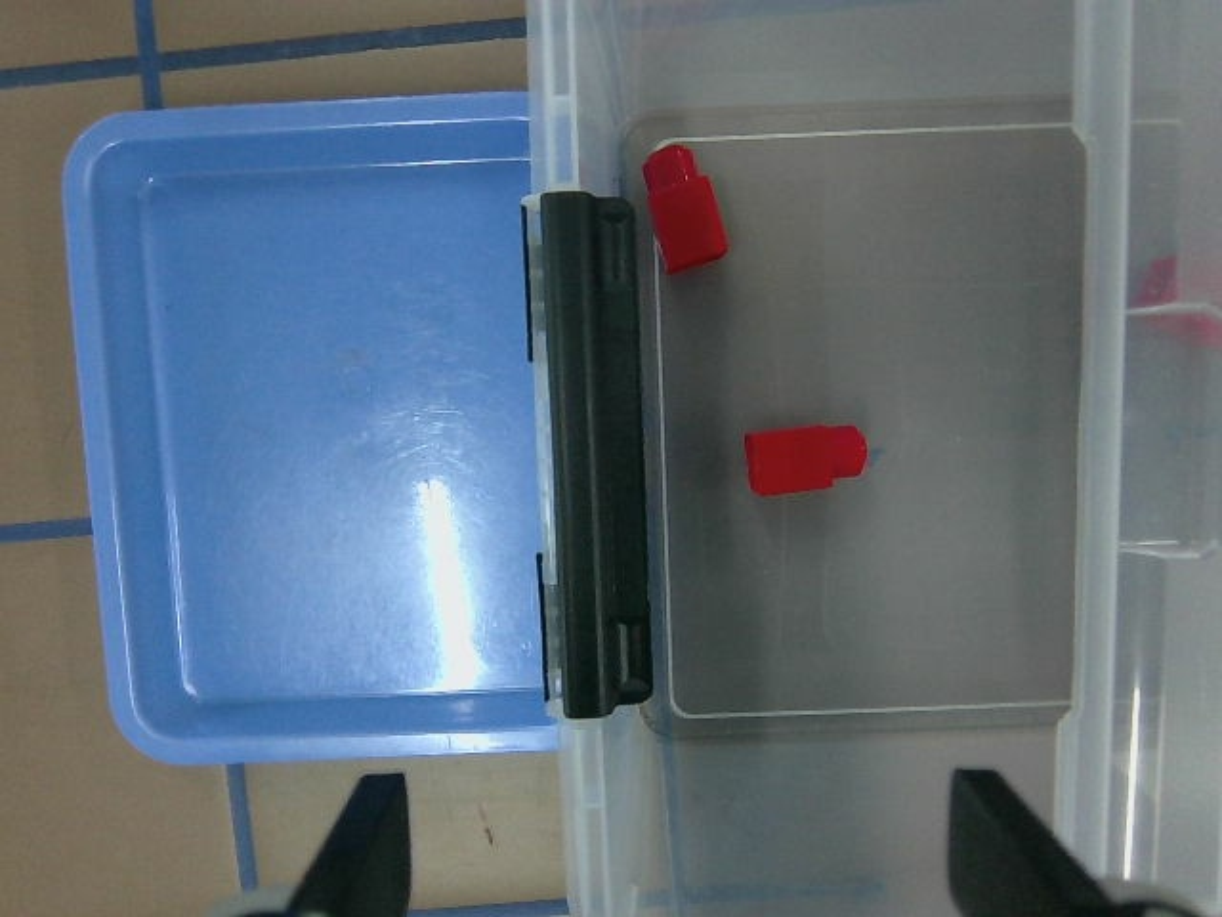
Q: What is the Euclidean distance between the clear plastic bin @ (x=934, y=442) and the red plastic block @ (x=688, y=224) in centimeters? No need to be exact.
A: 17
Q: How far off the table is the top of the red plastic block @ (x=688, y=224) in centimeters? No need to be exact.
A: 3
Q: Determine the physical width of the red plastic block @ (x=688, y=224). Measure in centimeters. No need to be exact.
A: 3
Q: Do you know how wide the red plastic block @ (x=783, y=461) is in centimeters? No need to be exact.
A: 3
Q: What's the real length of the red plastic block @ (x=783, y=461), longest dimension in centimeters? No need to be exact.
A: 6
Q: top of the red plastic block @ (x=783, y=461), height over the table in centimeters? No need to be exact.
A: 3
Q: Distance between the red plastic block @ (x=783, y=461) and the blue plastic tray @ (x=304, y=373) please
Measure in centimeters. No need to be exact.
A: 26
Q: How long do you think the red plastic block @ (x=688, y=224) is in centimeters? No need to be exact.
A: 6
